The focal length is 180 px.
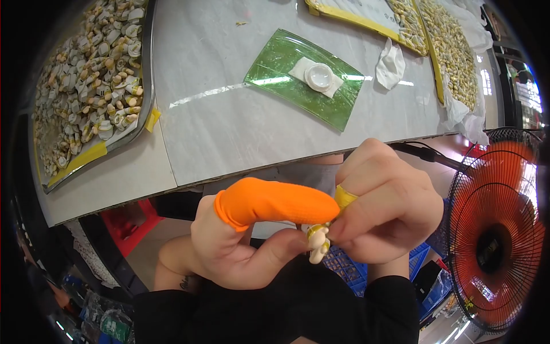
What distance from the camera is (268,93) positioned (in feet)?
0.465

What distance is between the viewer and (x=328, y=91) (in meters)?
0.145

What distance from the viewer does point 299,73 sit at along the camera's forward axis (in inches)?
5.28

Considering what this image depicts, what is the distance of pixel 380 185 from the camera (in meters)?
0.077

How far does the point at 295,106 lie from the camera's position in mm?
150

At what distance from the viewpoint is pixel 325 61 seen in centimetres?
13.5

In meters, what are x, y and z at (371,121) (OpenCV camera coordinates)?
(0.100, -0.065, 0.169)

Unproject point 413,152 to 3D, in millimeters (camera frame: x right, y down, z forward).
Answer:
(504, -109, 529)

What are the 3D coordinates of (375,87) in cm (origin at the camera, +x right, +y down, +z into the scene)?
(10.5, -10.4, 15.7)

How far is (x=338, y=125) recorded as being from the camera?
0.160 meters

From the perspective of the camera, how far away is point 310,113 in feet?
0.505

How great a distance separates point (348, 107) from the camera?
15.5 cm
